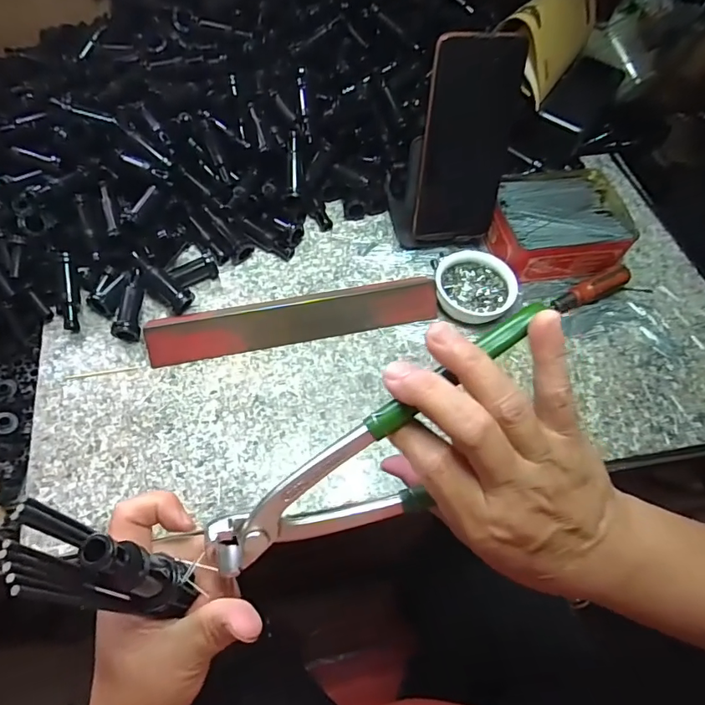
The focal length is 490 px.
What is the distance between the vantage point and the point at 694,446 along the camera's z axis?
43.0 cm

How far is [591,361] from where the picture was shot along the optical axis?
1.525 ft

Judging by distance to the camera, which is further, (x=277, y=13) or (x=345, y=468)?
(x=277, y=13)

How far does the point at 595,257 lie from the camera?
19.37 inches

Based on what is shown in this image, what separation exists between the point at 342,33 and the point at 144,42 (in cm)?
21.2

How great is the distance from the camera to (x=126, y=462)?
0.370m

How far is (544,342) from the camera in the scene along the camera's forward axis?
21.7cm

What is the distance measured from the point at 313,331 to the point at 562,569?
0.277 meters

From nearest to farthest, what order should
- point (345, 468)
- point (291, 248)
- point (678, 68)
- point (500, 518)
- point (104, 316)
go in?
point (500, 518)
point (345, 468)
point (104, 316)
point (291, 248)
point (678, 68)

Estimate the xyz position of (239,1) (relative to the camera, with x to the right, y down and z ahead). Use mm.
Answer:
(-122, -369, 517)

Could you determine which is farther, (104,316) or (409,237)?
(409,237)

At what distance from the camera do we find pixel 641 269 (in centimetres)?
53.0

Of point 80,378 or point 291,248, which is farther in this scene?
point 291,248

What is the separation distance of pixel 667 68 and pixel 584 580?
0.666 meters

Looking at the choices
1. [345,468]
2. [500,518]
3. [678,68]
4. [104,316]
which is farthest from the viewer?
[678,68]

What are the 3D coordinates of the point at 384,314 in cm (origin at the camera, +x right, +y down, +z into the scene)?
(2.7, -3.4, 46.0)

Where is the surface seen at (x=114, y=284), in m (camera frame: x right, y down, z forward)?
(-0.218, -0.061, 0.429)

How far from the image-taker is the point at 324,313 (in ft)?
1.468

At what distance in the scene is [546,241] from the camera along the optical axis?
0.482m

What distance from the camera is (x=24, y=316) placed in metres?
0.422

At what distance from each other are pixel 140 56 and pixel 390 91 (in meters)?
0.273

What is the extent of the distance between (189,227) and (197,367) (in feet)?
0.506

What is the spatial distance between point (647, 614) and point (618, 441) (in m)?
0.202
